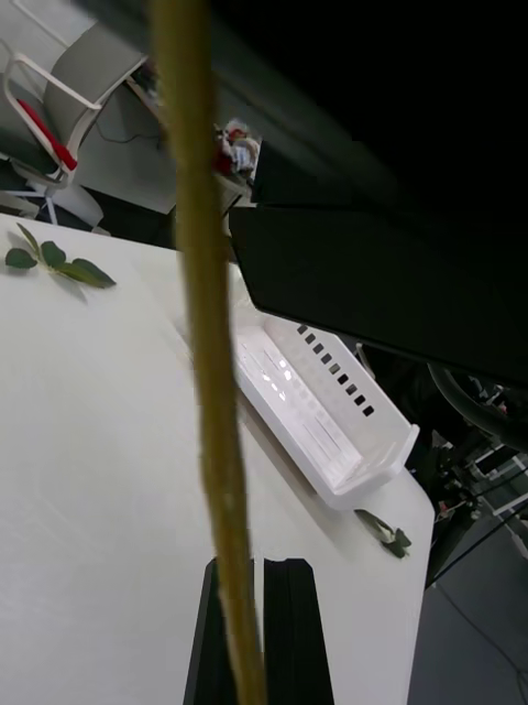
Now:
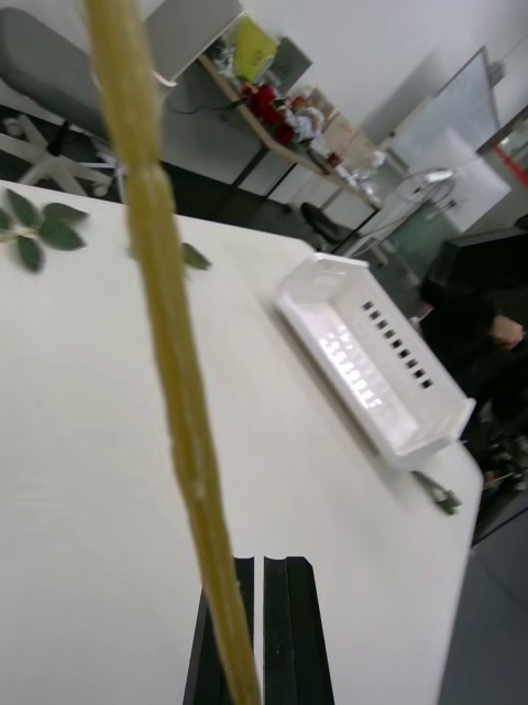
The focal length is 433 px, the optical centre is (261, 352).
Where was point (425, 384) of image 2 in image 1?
[366, 412]
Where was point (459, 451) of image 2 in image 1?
[406, 482]
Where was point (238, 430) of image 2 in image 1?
[129, 479]
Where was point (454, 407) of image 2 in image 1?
[398, 434]
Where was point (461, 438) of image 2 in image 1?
[408, 468]
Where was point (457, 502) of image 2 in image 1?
[407, 542]
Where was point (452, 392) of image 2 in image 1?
[395, 419]
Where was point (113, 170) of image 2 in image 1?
[41, 197]
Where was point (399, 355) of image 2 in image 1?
[338, 381]
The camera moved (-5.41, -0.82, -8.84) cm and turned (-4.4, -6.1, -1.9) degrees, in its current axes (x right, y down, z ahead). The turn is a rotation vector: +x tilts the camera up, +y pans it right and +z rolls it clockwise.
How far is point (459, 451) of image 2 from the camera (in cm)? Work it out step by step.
Match in image 1: (406, 482)
Lens distortion: small
With the camera's turn undone = (406, 482) rotated by (4.4, 6.1, 1.9) degrees = (452, 457)
Disparity in x = 452 - 459 = -7 px, too small to triangulate
Depth by eye: about 97.8 cm
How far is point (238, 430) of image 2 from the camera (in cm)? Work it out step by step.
Match in image 1: (129, 479)
Lens distortion: small
With the camera's turn undone = (129, 479) rotated by (4.4, 6.1, 1.9) degrees = (177, 437)
Disparity in x = 177 - 238 = -61 px
Pixels from centre = 177 - 261 = -84 px
Depth = (focal length * move right - pixels from centre * move ahead) / disparity = (433 * (-5.41) - (-84) * (-8.84)) / (-61) = (-2342.53 - 742.56) / (-61) = -3085.09 / (-61) = 50.6 cm
